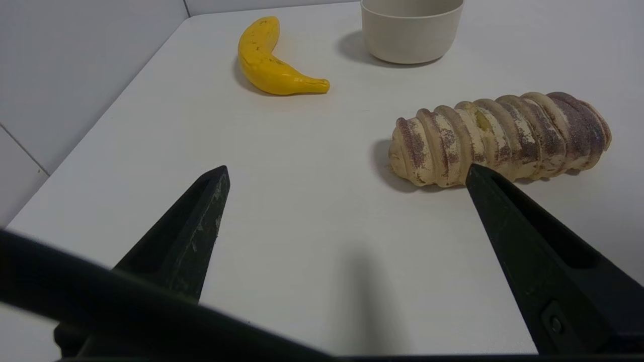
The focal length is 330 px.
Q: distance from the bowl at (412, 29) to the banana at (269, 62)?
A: 0.150 m
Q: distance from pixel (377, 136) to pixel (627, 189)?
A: 0.177 m
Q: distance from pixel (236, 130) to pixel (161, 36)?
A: 0.288 m
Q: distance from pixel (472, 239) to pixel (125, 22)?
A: 0.459 m
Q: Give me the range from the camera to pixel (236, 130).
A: 0.310 m
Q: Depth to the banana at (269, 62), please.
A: 0.333 m
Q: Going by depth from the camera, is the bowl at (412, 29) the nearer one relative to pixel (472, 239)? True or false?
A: false
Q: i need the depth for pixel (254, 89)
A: 0.361 m
